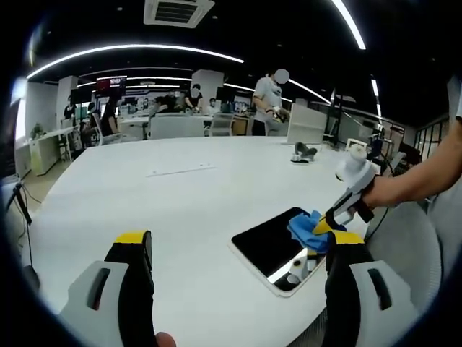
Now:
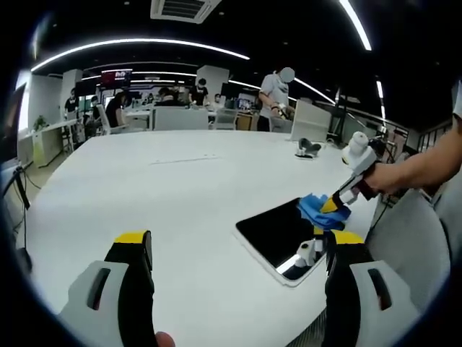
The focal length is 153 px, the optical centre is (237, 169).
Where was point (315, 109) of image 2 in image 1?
[310, 112]
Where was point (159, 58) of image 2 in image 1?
[154, 64]
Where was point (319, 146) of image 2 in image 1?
[315, 150]
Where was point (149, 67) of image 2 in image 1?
[143, 73]
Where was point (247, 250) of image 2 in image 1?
[243, 263]
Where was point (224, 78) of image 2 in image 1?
[219, 82]
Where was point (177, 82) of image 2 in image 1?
[172, 86]
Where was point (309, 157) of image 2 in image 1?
[305, 162]
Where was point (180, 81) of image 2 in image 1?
[175, 85]
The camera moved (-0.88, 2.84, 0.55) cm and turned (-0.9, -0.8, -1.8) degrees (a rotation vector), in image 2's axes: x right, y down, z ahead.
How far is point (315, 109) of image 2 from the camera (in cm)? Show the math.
In image 1: (310, 112)
Lens distortion: too large to triangulate
Depth by eye ≈ 128.3 cm
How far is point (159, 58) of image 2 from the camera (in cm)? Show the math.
In image 1: (154, 64)
Lens distortion: too large to triangulate
Depth by eye ≈ 340.4 cm
